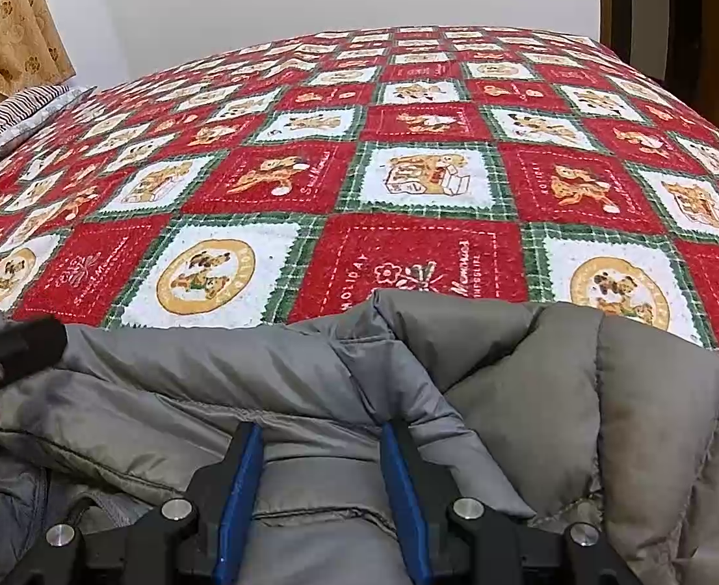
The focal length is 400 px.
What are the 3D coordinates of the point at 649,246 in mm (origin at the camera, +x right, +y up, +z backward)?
(149, 27, -165)

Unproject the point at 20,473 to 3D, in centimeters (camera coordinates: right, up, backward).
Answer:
(-12.0, -6.2, -9.3)

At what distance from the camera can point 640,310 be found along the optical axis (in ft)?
0.450

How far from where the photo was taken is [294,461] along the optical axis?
9.9cm

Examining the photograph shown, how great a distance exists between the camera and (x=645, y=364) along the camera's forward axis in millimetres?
89

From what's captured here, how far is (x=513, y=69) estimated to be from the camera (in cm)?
41.2

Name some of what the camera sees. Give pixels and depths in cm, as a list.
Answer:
- jacket (541, 402): 9.5 cm
- blanket (413, 174): 22.5 cm

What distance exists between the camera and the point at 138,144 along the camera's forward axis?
379 mm

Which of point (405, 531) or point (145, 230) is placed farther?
point (145, 230)

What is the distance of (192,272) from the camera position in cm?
18.1

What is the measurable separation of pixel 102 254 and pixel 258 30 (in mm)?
1910

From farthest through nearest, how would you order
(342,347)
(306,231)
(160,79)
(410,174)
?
(160,79) > (410,174) > (306,231) > (342,347)

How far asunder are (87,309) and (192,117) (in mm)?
337

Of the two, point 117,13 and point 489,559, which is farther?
point 117,13

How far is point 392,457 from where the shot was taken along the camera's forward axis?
91mm

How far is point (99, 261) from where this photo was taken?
20.1cm

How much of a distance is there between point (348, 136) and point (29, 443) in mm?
267
